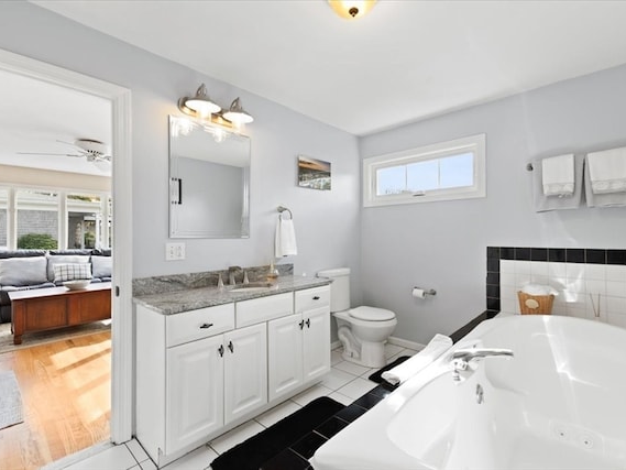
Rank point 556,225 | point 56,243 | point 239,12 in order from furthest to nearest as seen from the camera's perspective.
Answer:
point 56,243 → point 556,225 → point 239,12

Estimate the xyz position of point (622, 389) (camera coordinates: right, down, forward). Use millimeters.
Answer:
(1678, 834, 1631)

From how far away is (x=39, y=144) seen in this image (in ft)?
14.0

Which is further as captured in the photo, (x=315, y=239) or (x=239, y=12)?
(x=315, y=239)

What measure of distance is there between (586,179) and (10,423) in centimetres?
409

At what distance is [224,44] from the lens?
192 centimetres

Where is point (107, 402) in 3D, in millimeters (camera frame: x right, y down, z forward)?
(-1470, 1201, 2359)

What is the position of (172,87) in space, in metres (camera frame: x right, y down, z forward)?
(-0.91, -0.96, 2.11)

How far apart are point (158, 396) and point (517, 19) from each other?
8.92ft

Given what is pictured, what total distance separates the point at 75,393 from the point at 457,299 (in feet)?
10.4

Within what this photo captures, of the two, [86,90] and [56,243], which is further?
[56,243]

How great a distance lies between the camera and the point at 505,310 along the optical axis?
2493 millimetres

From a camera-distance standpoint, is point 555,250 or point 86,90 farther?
point 555,250

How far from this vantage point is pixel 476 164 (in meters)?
2.68

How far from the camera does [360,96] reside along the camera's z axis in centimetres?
256

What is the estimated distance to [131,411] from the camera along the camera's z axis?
1.90m

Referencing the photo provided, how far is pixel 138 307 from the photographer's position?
1895 mm

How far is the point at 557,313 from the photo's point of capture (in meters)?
2.27

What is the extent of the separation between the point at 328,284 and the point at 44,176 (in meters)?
5.96

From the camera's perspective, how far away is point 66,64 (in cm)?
172

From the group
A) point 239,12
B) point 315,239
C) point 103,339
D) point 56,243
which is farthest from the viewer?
point 56,243

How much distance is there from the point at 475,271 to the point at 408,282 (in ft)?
2.15

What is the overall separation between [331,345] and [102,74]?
278 centimetres
